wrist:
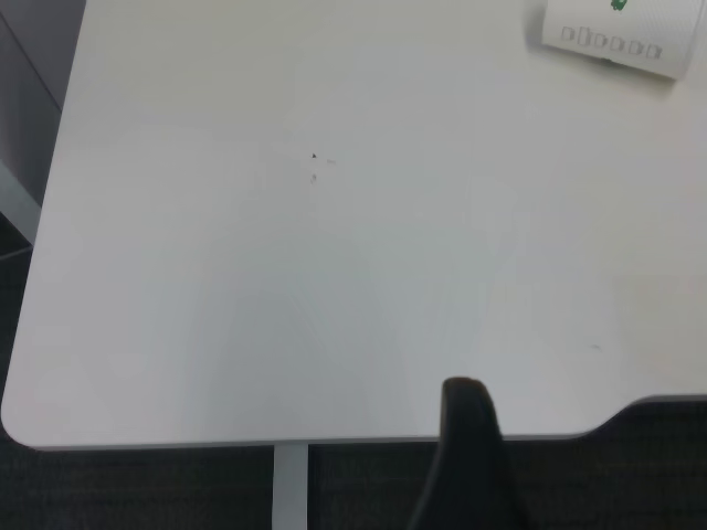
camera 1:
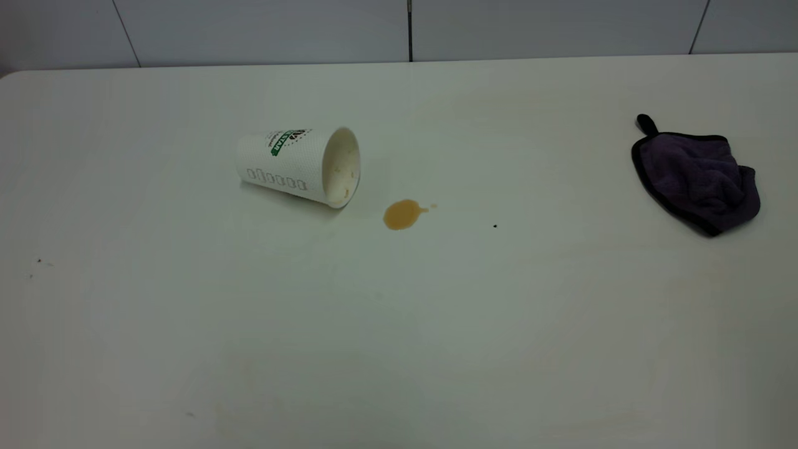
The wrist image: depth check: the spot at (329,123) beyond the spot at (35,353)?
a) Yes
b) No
a) Yes
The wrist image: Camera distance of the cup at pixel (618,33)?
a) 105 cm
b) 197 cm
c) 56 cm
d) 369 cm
c) 56 cm
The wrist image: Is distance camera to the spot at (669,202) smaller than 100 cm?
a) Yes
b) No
a) Yes
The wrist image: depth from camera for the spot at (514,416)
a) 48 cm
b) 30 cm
a) 48 cm
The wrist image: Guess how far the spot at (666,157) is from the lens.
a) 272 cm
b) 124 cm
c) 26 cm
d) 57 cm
d) 57 cm
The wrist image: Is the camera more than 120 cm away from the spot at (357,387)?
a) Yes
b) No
b) No
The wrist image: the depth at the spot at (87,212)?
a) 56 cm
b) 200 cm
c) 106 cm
a) 56 cm
